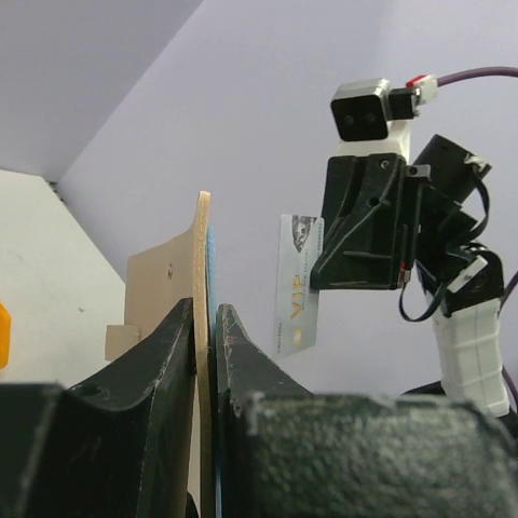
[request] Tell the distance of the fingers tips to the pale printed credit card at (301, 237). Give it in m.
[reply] 0.123 m
